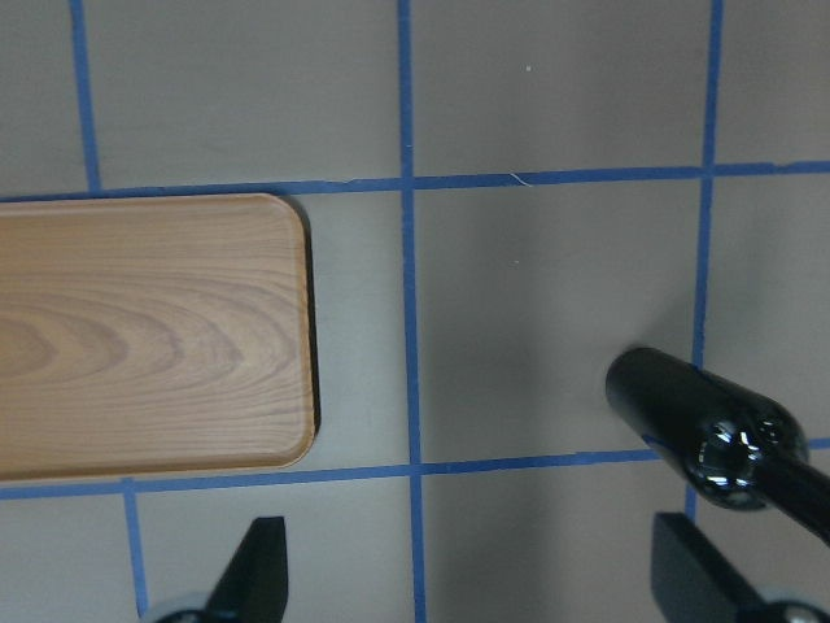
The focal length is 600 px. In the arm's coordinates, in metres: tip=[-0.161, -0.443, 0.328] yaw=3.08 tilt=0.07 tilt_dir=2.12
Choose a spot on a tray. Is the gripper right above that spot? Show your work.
Tray: at (144, 332)
Where the gripper would land: (418, 318)
Offset right in the image ~ -0.222 m
Offset up in the image ~ -0.009 m
Image right, in the arm's axes = (cos(yaw), sin(yaw)) = (cos(3.08), sin(3.08)) = (-0.998, 0.062)
Image up, in the arm's axes = (-sin(yaw), cos(yaw)) = (-0.062, -0.998)
Move = offset right * image right + offset up * image up = -0.222 * (-0.998, 0.062) + (-0.009) * (-0.062, -0.998) = (0.222, -0.005) m
Goal = tip + move = (-0.161, -0.443) + (0.222, -0.005) = (0.061, -0.448) m
Length of the move = sqrt(0.222**2 + (-0.005)**2) = 0.222 m
Lined up (within 0.02 m)? 0.222 >= 0.02, so no
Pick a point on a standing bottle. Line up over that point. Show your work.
Standing bottle: at (707, 428)
Where the gripper would land: (418, 318)
Offset right in the image ~ 0.167 m
Offset up in the image ~ -0.044 m
Image right, in the arm's axes = (cos(yaw), sin(yaw)) = (cos(3.08), sin(3.08)) = (-0.998, 0.062)
Image up, in the arm's axes = (-sin(yaw), cos(yaw)) = (-0.062, -0.998)
Move = offset right * image right + offset up * image up = 0.167 * (-0.998, 0.062) + (-0.044) * (-0.062, -0.998) = (-0.164, 0.054) m
Goal = tip + move = (-0.161, -0.443) + (-0.164, 0.054) = (-0.325, -0.389) m
Length of the move = sqrt((-0.164)**2 + 0.054**2) = 0.173 m
Lined up to begin with (within 0.02 m)? 0.173 >= 0.02, so no
